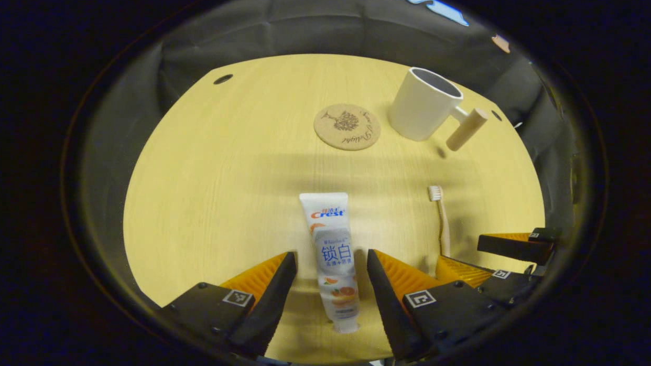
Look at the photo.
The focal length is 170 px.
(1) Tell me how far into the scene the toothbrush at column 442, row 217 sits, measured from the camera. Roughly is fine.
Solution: Close to 0.19 m.
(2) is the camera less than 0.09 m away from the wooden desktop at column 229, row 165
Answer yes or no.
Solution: No
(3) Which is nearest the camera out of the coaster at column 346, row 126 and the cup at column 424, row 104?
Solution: It's the cup.
